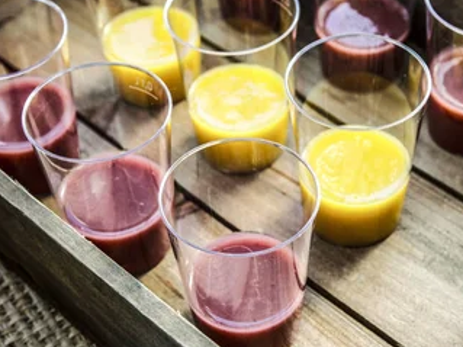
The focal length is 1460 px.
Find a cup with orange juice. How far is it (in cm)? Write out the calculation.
Location: (357, 137)
Endpoints: (357, 34), (357, 246)
Size in pixels = 246 − 34 = 212 px
Physical size ≈ 10.9 cm
Distance from the camera = focal length × physical size ÷ size in pixels = 1460 × 10.9 ÷ 212 = 75.1 cm
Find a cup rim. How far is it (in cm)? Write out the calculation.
Location: (222, 143)
Endpoints: (160, 193), (320, 199)
Size in pixels = √((320 − 160)² + (199 − 193)²) = 160 px
Physical size ≈ 7.6 cm
Distance from the camera = focal length × physical size ÷ size in pixels = 1460 × 7.6 ÷ 160 = 69.3 cm
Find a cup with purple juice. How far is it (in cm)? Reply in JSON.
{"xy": [248, 251], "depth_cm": 72.6}
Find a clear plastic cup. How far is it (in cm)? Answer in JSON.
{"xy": [235, 67], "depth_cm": 80.8}
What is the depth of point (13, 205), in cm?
69.9
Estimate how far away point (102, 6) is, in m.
0.84
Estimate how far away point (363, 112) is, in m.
0.82
